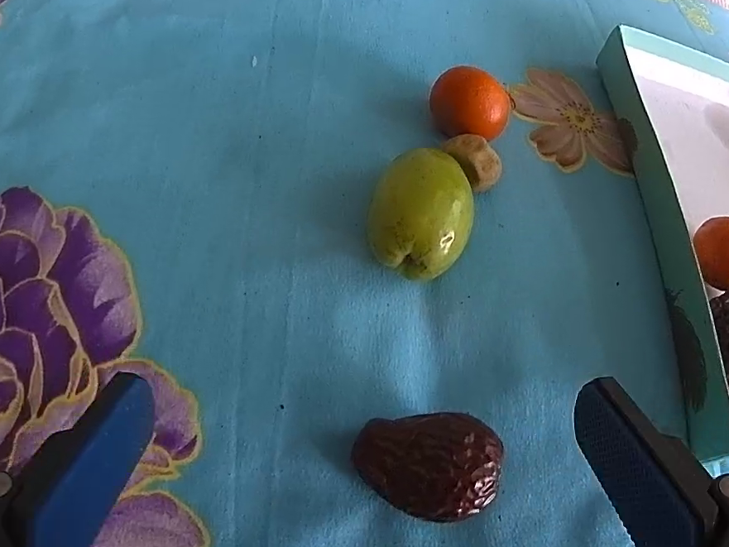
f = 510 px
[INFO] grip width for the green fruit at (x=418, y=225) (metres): 0.036
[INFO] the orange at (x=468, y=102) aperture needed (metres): 0.035
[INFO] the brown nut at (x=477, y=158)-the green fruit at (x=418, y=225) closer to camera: green fruit
